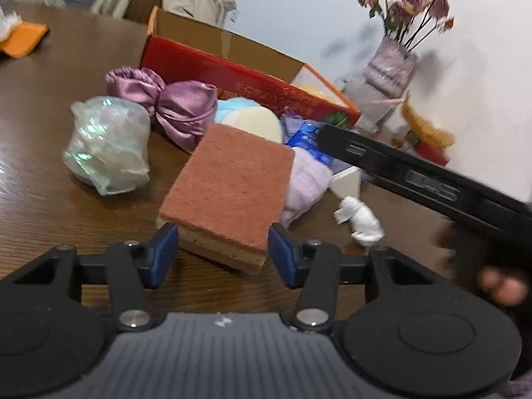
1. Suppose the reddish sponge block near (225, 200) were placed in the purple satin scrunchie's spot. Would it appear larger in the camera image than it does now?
No.
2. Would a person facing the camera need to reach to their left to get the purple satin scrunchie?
No.
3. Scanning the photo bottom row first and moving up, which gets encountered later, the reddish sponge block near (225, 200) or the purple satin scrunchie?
The purple satin scrunchie.
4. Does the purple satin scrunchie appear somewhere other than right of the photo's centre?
Yes.
